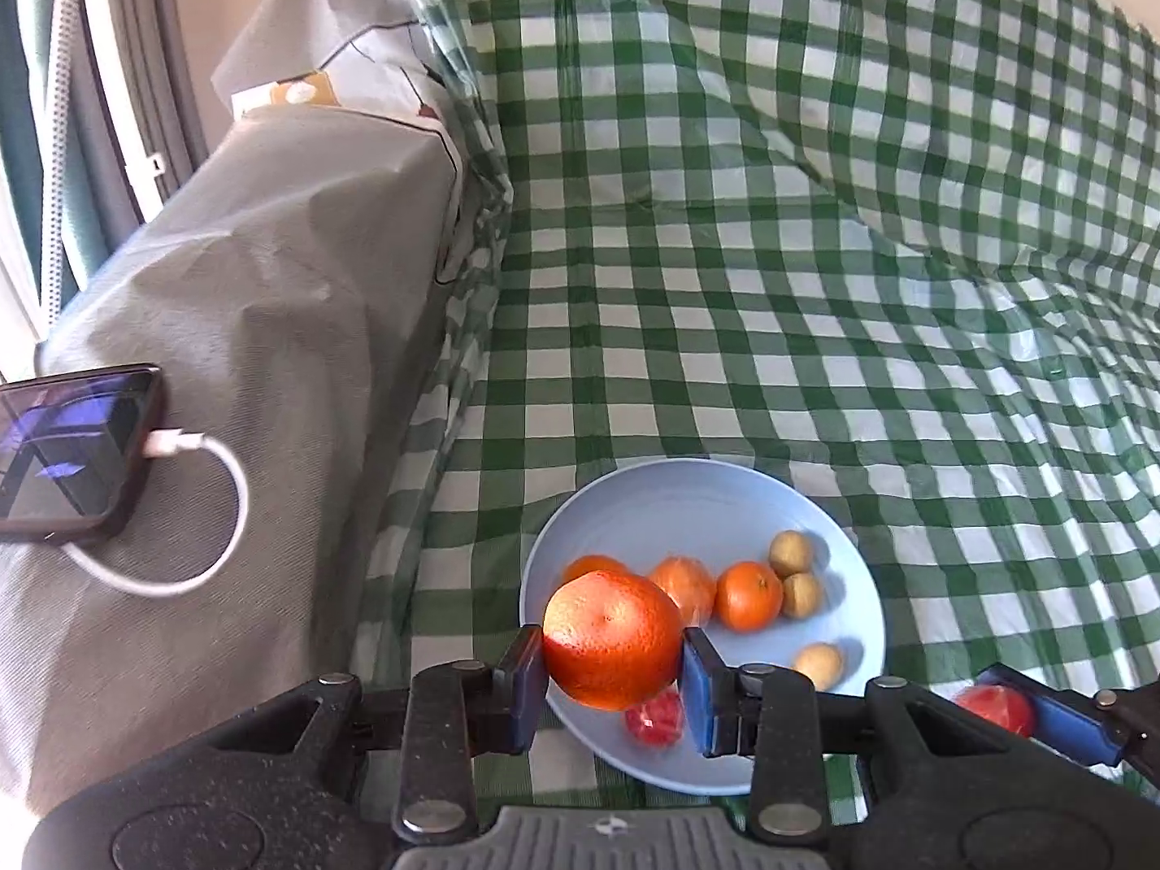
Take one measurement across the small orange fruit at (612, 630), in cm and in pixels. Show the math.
Physical size ≈ 3.3 cm
Endpoints: (602, 709), (620, 572)
Size in pixels = √((620 − 602)² + (709 − 572)²) = 138 px
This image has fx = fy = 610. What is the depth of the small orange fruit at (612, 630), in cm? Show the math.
Depth = focal length × physical size ÷ size in pixels = 610 × 3.3 ÷ 138 = 14.6 cm
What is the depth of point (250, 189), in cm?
28.5
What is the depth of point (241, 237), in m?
0.253
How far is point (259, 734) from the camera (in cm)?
7.3
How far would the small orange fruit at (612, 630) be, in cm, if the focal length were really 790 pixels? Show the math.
Depth = focal length × physical size ÷ size in pixels = 790 × 3.3 ÷ 138 = 18.9 cm
